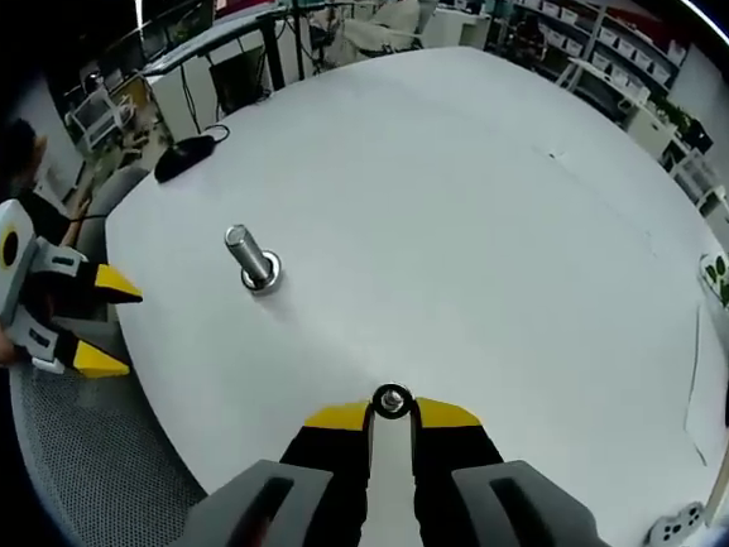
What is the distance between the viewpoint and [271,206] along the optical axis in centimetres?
26.9

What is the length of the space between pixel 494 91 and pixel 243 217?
1.813 ft

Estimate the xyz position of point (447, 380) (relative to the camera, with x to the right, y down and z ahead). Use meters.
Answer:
(0.062, 0.080, 0.181)

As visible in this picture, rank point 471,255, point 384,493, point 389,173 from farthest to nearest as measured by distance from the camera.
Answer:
point 389,173 > point 471,255 > point 384,493

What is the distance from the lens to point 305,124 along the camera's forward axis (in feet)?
1.148

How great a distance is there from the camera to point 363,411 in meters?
0.091

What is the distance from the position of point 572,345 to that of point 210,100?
223.9 cm

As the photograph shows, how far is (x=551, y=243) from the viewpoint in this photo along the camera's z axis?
0.237 meters

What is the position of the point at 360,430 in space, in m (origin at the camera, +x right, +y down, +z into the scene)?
(-0.002, 0.052, 0.078)

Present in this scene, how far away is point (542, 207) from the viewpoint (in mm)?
261

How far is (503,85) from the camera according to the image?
0.459 metres

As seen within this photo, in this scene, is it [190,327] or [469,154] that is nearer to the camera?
[190,327]

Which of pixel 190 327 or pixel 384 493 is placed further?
pixel 190 327

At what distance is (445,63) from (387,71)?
19.3cm

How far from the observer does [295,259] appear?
0.236 m

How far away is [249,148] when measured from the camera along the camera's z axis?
33.0cm

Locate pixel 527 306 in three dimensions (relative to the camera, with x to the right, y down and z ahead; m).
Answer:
(0.145, 0.028, 0.205)

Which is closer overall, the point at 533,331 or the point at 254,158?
the point at 533,331

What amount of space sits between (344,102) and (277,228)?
0.275m

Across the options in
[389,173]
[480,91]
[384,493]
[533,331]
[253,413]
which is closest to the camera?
[384,493]

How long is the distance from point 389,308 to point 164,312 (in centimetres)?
22.6

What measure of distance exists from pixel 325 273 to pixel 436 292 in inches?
3.75

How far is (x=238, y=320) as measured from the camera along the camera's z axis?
20.9 centimetres
